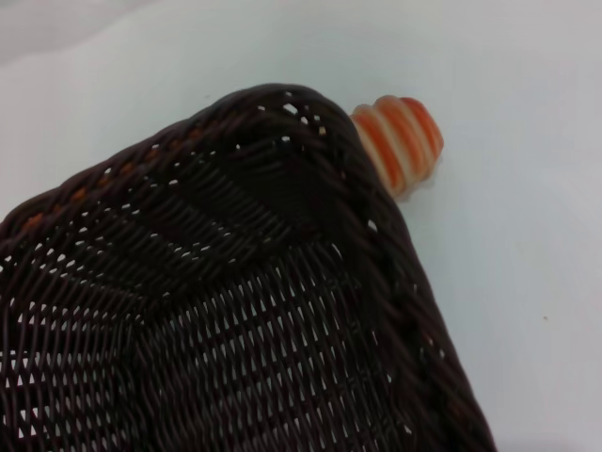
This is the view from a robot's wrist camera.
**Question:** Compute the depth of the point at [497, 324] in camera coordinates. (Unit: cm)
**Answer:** 33.0

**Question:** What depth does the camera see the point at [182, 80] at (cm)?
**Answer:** 38.3

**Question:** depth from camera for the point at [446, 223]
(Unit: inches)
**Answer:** 13.6

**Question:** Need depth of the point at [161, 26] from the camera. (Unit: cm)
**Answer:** 39.2

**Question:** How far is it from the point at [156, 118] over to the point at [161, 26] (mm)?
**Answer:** 66

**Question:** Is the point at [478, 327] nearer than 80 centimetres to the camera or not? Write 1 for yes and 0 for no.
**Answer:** 1

